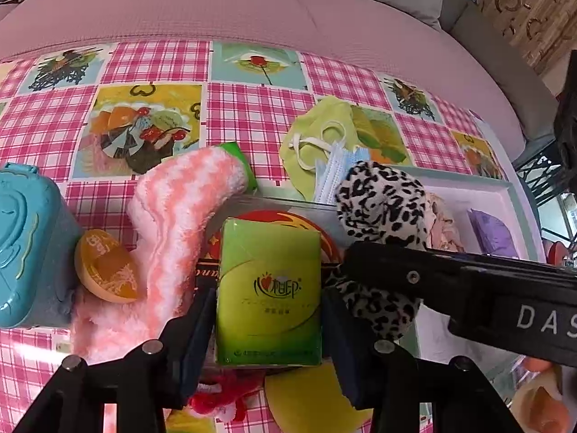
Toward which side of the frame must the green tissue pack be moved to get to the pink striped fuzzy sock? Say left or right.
left
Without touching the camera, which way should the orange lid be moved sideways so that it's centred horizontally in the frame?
right
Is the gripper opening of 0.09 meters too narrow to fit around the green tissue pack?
no
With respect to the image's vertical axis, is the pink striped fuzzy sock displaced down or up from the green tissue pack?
up
